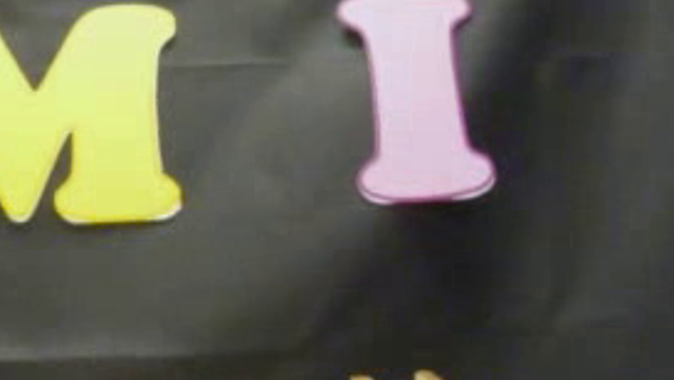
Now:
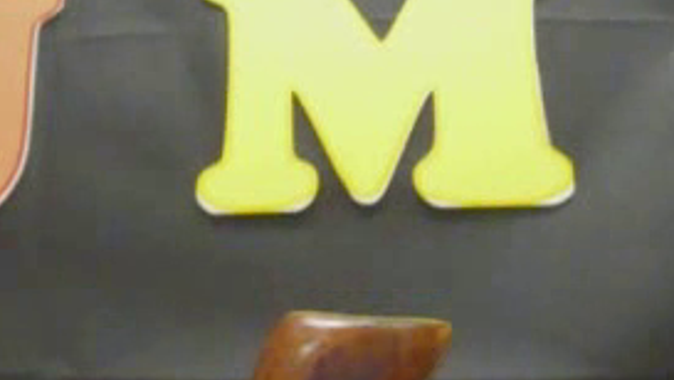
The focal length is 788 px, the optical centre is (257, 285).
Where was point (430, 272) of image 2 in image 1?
[73, 274]
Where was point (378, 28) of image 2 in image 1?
[33, 80]
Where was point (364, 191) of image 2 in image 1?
[17, 212]
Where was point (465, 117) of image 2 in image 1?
[96, 151]
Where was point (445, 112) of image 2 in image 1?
[81, 148]
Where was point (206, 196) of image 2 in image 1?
out of view
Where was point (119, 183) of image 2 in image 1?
out of view
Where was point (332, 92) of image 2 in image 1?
out of view
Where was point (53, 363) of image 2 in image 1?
out of view
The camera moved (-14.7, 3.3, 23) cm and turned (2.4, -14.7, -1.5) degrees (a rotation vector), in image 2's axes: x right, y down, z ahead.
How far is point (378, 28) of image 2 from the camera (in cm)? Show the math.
In image 1: (33, 80)
Lens distortion: too large to triangulate
Estimated depth ≈ 71.6 cm
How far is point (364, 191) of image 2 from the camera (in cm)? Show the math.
In image 1: (17, 212)
Lens distortion: too large to triangulate
Estimated depth ≈ 70.5 cm
